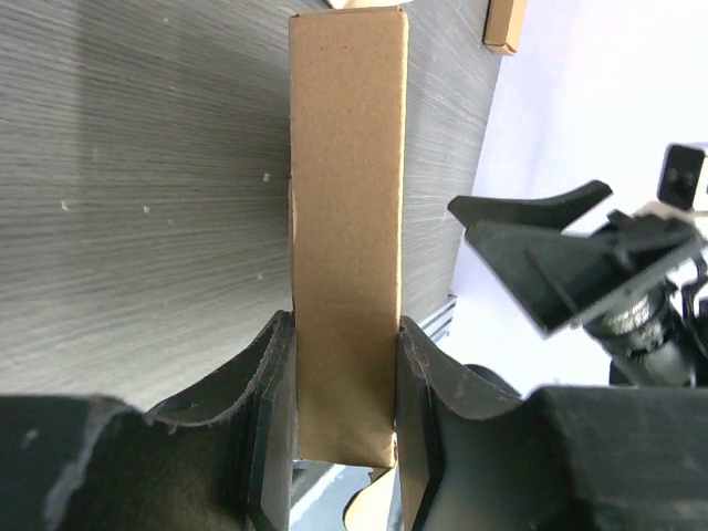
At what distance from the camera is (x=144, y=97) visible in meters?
0.176

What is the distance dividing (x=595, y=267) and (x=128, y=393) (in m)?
0.266

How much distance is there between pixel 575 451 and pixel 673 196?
338 mm

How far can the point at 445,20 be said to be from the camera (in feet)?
1.411

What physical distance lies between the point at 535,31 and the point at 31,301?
74.0 centimetres

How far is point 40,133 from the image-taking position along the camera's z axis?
5.76 inches

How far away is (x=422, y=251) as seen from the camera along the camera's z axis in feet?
1.813

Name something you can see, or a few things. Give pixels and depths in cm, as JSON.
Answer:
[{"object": "cardboard", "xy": [345, 222], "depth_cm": 12.0}]

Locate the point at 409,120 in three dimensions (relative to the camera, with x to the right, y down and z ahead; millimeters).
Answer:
(52, -141, 413)

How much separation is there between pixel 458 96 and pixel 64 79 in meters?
0.461

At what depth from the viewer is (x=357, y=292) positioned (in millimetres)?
124

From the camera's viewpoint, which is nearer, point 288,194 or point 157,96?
point 157,96

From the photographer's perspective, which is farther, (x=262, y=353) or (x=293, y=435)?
(x=293, y=435)

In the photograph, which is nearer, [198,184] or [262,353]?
[262,353]

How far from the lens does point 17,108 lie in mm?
139

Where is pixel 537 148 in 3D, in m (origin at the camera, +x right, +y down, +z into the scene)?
(0.287, -0.188, 0.681)

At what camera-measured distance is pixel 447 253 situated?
671mm

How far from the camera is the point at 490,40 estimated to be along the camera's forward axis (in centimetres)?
54.2
